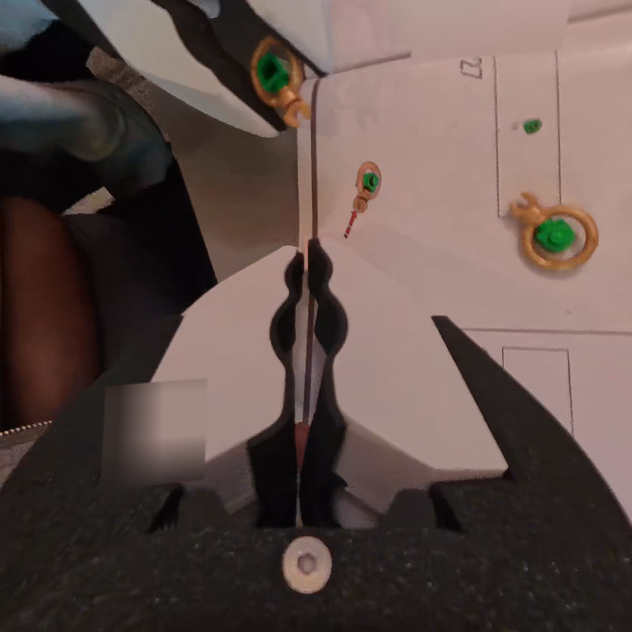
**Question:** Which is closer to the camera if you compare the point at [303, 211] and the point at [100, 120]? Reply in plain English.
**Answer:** The closer one is the point at [303, 211].

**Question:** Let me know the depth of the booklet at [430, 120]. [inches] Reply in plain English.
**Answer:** 5.5 in, roughly.

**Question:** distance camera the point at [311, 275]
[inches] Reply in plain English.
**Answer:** 4.7 in from the camera.

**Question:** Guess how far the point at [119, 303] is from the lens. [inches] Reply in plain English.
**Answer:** Depth: 10.0 in.

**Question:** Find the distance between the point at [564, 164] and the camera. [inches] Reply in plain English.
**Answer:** About 4.9 in.

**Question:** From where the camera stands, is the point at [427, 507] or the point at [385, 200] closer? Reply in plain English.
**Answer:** I'd say the point at [427, 507].

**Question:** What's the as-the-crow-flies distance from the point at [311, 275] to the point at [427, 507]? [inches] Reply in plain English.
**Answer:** Around 2.9 in, point to point.

